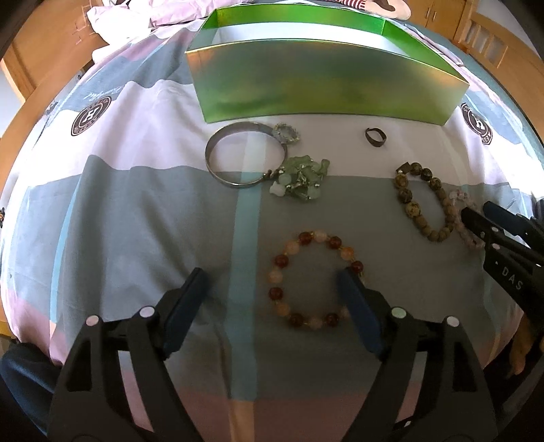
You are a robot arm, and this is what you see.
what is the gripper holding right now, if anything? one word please nothing
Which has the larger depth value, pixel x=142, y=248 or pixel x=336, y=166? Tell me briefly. pixel x=336, y=166
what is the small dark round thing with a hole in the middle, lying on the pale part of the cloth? it looks like a small dark ring.
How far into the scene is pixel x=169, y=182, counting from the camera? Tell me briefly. About 0.139 m from the camera.
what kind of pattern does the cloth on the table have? it has wide blocks and stripes in grey, white and pinkish tones.
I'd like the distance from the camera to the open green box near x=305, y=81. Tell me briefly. Approximately 0.135 m.
